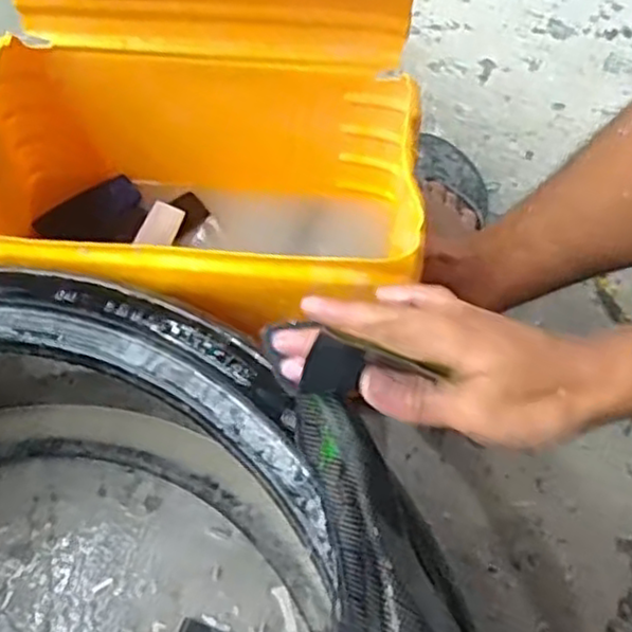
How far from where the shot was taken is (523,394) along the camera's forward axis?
35.9cm

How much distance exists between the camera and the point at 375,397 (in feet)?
1.23

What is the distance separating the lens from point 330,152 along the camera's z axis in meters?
0.73

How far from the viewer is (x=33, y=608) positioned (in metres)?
0.61

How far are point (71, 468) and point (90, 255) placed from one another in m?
0.25

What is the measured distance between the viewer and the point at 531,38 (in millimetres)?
997

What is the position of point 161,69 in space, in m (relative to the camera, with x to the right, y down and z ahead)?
(-0.143, -0.227, 0.659)

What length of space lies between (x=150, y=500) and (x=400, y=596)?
39.1 centimetres

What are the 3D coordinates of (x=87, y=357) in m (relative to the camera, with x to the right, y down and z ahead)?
(-0.147, 0.026, 0.468)

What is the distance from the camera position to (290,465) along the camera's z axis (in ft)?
1.42

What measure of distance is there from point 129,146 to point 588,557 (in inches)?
22.90

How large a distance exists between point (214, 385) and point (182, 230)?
33.8 centimetres

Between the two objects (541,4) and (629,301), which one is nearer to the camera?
(629,301)

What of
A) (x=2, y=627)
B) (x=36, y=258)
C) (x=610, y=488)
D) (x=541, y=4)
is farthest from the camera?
(x=541, y=4)

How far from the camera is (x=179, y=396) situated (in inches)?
18.04

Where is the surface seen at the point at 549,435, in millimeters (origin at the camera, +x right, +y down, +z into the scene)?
(111, 57, 360)

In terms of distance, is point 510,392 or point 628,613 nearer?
point 510,392

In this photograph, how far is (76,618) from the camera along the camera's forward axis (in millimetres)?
613

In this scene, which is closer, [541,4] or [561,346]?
[561,346]

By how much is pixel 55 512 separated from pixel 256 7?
47.4 centimetres

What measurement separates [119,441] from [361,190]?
35.1 centimetres

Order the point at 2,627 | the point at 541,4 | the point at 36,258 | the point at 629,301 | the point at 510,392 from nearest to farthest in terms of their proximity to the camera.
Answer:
the point at 510,392, the point at 36,258, the point at 2,627, the point at 629,301, the point at 541,4

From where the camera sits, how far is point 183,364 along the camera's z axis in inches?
18.09
